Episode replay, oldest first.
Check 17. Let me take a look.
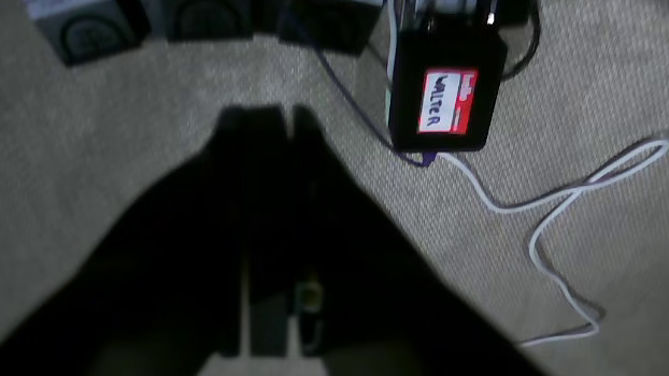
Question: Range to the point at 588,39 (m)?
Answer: 0.659

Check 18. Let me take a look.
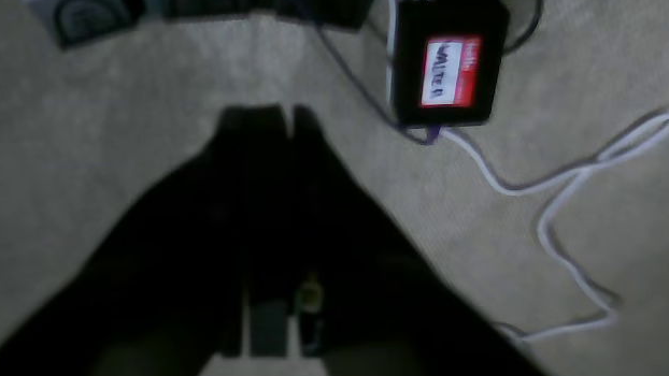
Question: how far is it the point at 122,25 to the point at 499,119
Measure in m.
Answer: 0.453

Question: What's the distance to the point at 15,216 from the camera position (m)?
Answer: 0.780

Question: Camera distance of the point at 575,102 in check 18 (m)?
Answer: 0.723

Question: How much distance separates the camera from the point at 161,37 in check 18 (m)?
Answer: 0.626

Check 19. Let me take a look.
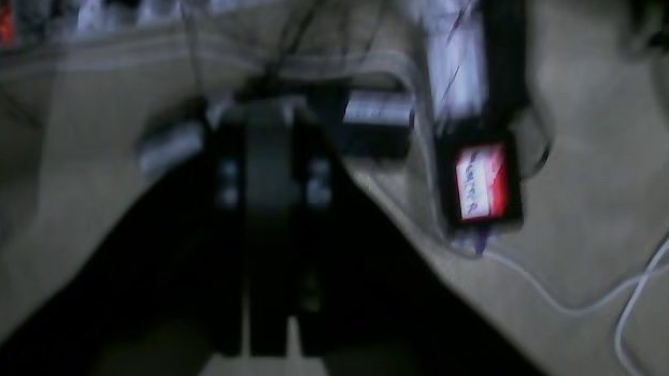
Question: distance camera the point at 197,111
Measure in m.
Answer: 0.778

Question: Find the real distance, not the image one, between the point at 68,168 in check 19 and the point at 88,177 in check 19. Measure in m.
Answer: 0.033

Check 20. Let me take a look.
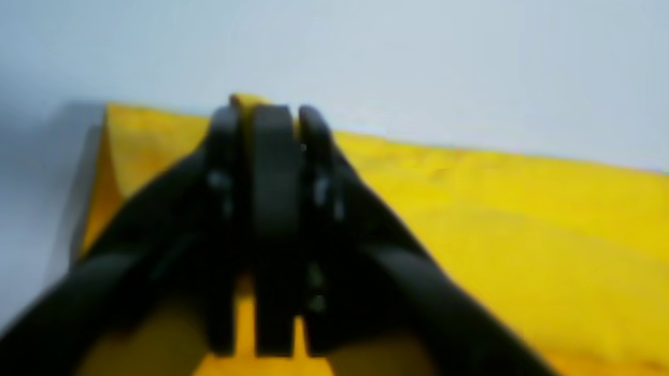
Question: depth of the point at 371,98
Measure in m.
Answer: 0.271

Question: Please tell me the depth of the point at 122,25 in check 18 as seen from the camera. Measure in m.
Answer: 0.575

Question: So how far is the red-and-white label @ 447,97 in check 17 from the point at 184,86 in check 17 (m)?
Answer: 0.296

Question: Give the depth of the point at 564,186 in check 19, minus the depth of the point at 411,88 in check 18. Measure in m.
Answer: 0.238

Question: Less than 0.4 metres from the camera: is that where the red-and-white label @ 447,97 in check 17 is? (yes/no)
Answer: No

